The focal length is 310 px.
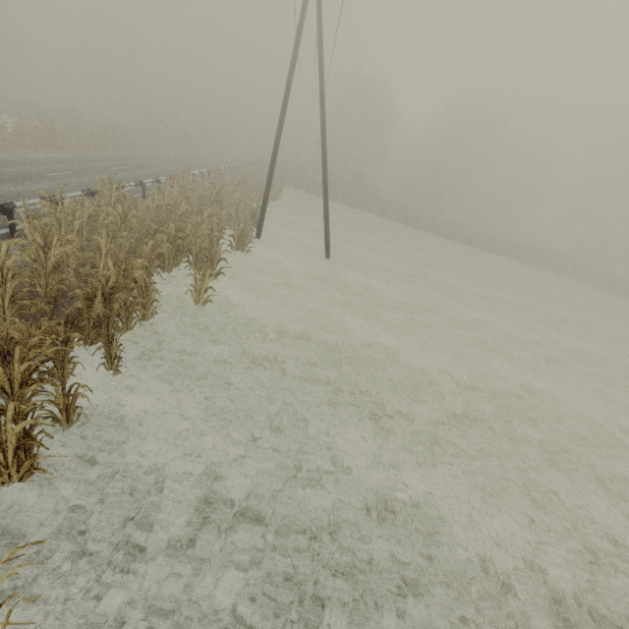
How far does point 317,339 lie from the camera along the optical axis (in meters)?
9.73

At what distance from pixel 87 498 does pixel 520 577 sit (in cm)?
661

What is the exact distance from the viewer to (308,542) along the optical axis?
15.1 ft

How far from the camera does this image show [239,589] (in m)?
3.90

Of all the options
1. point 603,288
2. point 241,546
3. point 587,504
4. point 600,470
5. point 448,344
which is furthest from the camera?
point 603,288

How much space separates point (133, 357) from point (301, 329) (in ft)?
15.5

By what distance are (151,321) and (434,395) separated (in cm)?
789

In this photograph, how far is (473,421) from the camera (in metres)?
8.23

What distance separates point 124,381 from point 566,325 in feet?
71.3

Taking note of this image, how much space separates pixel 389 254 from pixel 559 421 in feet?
52.9

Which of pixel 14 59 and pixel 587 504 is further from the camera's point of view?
pixel 14 59

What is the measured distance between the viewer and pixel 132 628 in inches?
132

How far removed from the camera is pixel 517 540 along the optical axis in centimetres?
556

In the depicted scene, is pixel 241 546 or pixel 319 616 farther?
pixel 241 546

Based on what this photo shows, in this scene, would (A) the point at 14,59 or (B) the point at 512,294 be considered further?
(A) the point at 14,59

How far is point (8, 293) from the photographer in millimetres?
5668

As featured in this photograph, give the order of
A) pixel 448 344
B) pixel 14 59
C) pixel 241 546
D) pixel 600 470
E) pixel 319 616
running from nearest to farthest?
1. pixel 319 616
2. pixel 241 546
3. pixel 600 470
4. pixel 448 344
5. pixel 14 59

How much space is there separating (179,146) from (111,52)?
34.0m
